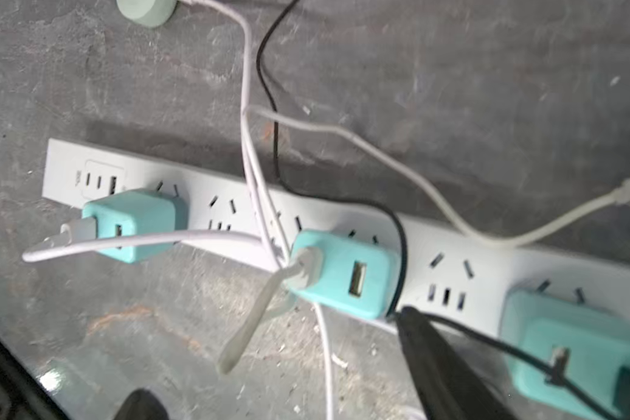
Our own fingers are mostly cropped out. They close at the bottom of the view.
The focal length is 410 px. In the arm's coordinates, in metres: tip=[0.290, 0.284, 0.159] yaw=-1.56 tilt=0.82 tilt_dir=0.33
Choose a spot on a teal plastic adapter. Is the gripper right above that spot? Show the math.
Teal plastic adapter: at (593, 342)
Where the gripper would land: (365, 350)
Error right in the picture ≈ 0.090 m
Error up in the picture ≈ 0.011 m
Picture right, in the arm's axes = (cos(yaw), sin(yaw)) = (cos(-1.56), sin(-1.56)) = (0.011, -1.000)
Picture up, in the arm's axes = (-sin(yaw), cos(yaw)) = (1.000, 0.011)
Move = error right × picture right + error up × picture up = 0.090 × (0.011, -1.000) + 0.011 × (1.000, 0.011) = (0.012, -0.090) m
Target = tip + move = (0.290, 0.284) + (0.012, -0.090) = (0.302, 0.194) m
Distance to move = √(0.012² + (-0.090)²) = 0.091 m
Lined up (within 0.02 m)? 0.091 ≥ 0.02, so no
